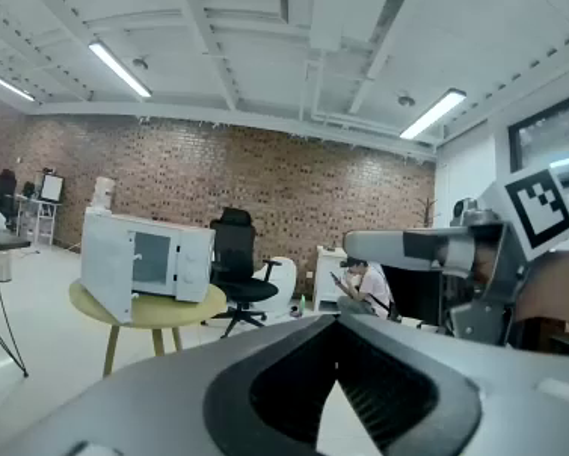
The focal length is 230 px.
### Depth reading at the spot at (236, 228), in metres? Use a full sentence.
The camera sees the spot at (236, 228) at a depth of 2.32 metres.

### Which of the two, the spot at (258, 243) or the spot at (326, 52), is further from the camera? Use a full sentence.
Of the spot at (258, 243) and the spot at (326, 52), the more distant from the viewpoint is the spot at (258, 243).

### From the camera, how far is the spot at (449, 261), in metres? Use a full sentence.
From the viewpoint of this photo, the spot at (449, 261) is 0.15 metres away.

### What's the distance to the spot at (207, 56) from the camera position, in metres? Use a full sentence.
Measured from the camera, the spot at (207, 56) is 2.19 metres away.

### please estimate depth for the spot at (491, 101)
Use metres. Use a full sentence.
The spot at (491, 101) lies at roughly 1.78 metres from the camera.

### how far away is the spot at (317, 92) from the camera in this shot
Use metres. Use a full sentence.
The spot at (317, 92) appears at a camera distance of 2.38 metres.

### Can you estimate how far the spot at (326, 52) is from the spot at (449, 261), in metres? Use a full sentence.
Measured in 3D, the distance from the spot at (449, 261) to the spot at (326, 52) is 2.69 metres.

